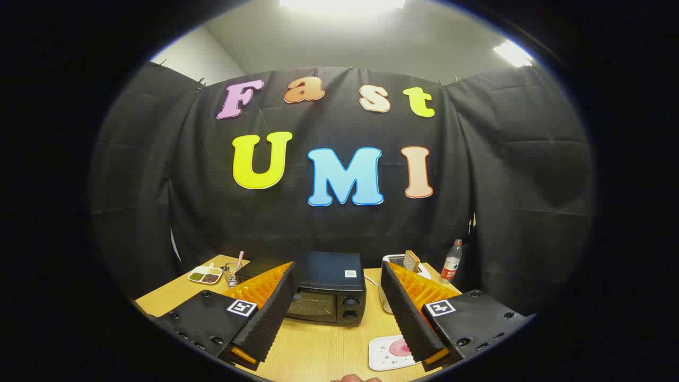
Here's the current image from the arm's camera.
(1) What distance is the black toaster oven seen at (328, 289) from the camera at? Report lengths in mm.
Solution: 319
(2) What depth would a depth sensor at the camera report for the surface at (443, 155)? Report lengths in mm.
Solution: 803
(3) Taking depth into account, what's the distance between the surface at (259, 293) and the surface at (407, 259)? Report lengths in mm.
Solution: 517
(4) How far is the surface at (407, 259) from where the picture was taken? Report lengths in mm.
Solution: 493
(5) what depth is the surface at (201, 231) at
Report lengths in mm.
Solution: 667
